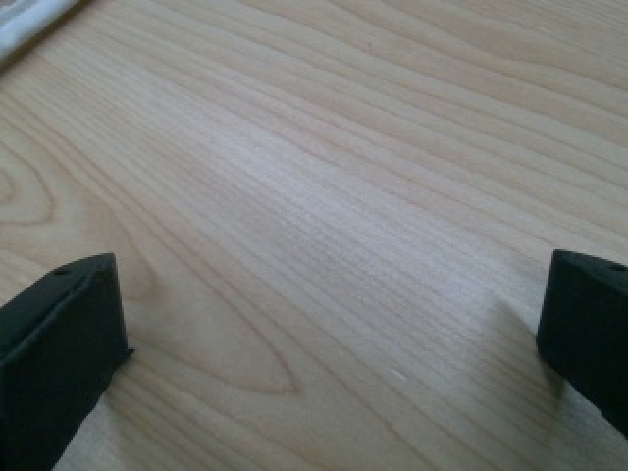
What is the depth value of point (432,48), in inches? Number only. 5.6
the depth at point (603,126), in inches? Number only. 5.1
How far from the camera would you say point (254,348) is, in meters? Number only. 0.095
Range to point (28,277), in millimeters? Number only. 100
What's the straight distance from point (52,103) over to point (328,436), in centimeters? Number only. 12.2
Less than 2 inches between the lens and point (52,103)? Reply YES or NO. NO.
